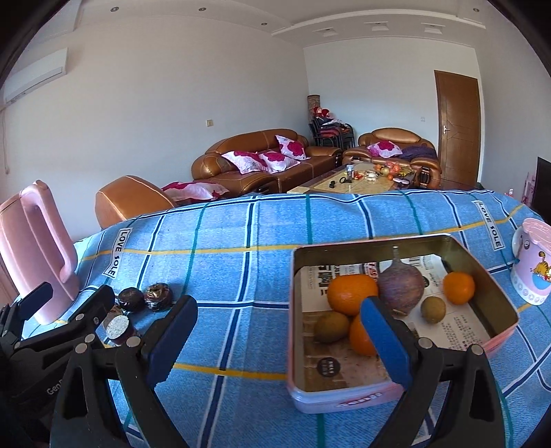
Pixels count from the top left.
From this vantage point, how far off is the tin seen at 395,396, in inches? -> 3.8in, roughly.
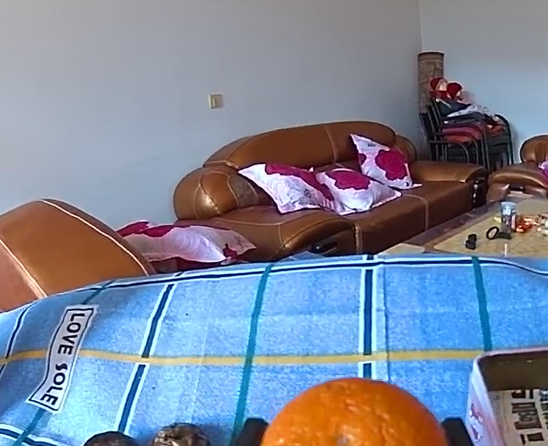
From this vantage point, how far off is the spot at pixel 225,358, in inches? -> 11.4in, roughly.
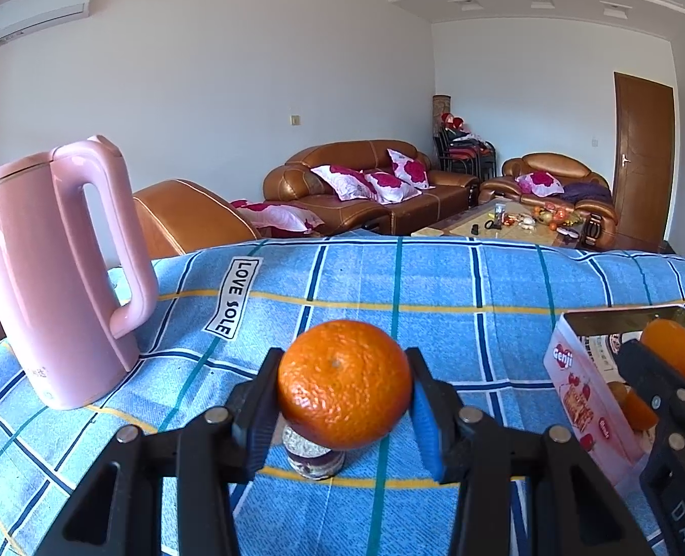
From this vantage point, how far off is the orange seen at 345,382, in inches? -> 3.5in, roughly.
